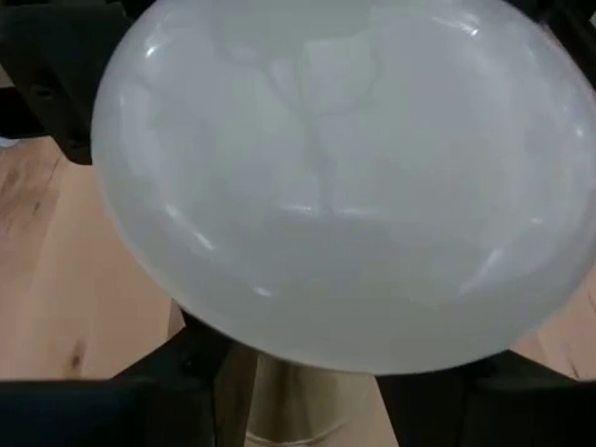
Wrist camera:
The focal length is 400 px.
Query: Please report the distance between the lens and the globe at (245, 316). Give it in inches. Leave out the unit.
Result: 2.4
Query: Is the spot at (195, 145) more remote from the camera than the spot at (93, 52)? Write 1 for yes and 0 for no.
Result: 0
Query: How far into the scene is the spot at (354, 222), counting from the camera? Give it in inches. Leave out the unit.
Result: 2.4
Query: How far does the bulb at (352, 186) lie from the point of view of this shot? Give it in inches. Leave out the unit.
Result: 2.5
